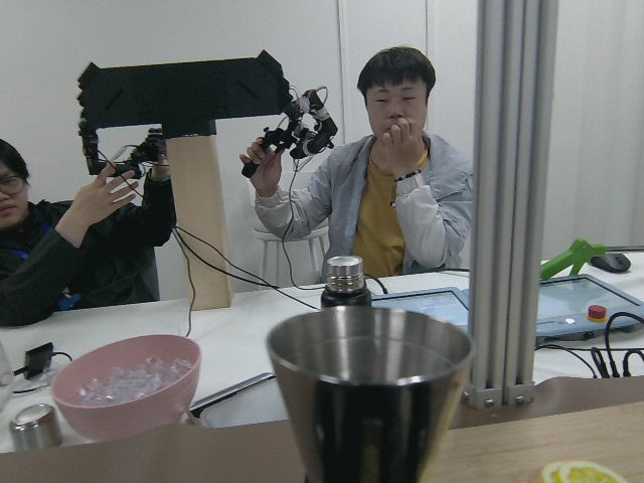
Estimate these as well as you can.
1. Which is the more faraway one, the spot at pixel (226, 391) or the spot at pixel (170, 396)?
the spot at pixel (226, 391)
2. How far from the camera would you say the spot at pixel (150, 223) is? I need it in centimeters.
about 134.9 cm
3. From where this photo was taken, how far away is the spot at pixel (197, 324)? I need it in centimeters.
about 101.8 cm
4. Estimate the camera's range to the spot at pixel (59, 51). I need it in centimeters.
about 210.1 cm
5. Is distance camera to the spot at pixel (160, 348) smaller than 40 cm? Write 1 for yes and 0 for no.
0
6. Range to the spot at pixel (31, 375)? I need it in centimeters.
about 82.5 cm
